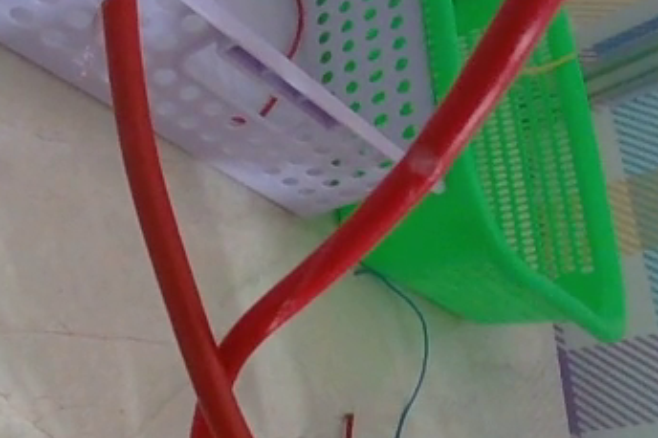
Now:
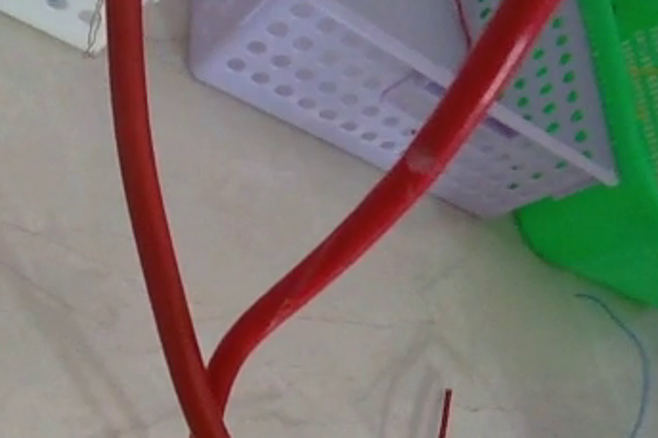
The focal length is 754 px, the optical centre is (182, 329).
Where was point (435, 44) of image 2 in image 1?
[263, 10]
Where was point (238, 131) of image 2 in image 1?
out of view
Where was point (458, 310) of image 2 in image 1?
hidden
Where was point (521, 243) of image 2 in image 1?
hidden
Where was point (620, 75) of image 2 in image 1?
[455, 68]
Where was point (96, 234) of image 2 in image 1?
out of view
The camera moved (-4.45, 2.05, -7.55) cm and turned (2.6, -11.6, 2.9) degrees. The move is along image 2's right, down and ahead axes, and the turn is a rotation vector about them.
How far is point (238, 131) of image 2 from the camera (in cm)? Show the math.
Match in image 1: out of view, so can't triangulate
Depth ≈ 37.5 cm
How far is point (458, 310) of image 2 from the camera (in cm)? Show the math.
Match in image 1: hidden, so can't triangulate
Depth ≈ 43.7 cm
